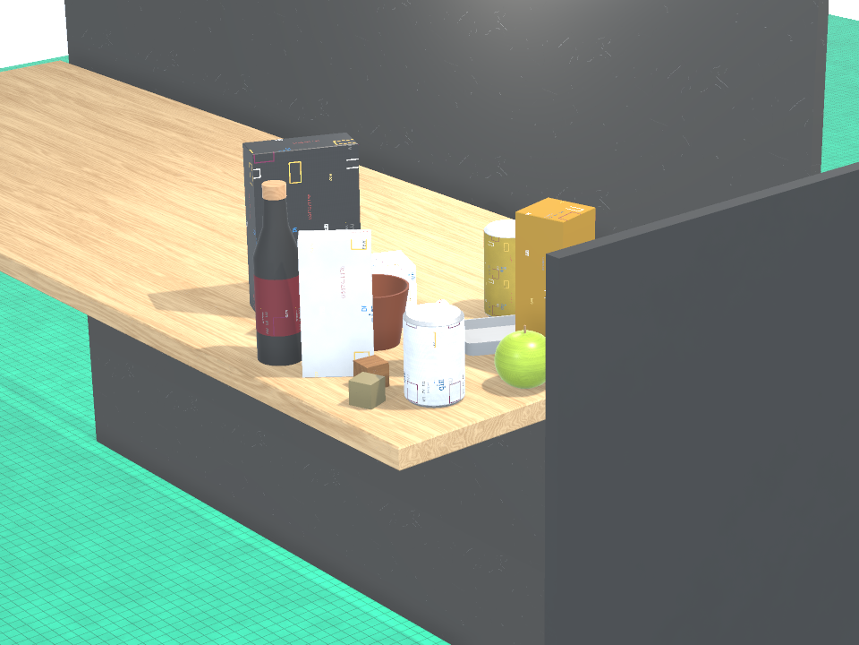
what is distance of the bottle seen at (276,282) to the camera
1) 5.3 feet
2) 9.3 feet
=> 2
what is distance of pixel (575,188) to the camera
1) 18.9 feet
2) 56.7 feet
3) 32.7 feet
4) 10.9 feet
=> 4
what is distance of pixel (334,219) to the camera
1) 56.0 feet
2) 17.6 feet
3) 31.4 feet
4) 9.9 feet
=> 4
what is distance of the box seen at (335,300) to the camera
1) 6.1 feet
2) 9.2 feet
3) 2.7 feet
4) 4.0 feet
=> 2
what is distance of the cube seen at (367,391) to the camera
1) 5.7 feet
2) 8.9 feet
=> 2
what is distance of the can seen at (434,355) to the camera
1) 42.6 feet
2) 15.0 feet
3) 8.9 feet
4) 25.3 feet
=> 3
Can you tell how far pixel (186,5) is from the camera?
1) 27.0 feet
2) 13.2 feet
3) 6.4 feet
4) 55.5 feet
=> 2
Compute the depth of pixel (383,361) in camera coordinates.
1) 4.5 feet
2) 9.1 feet
=> 2
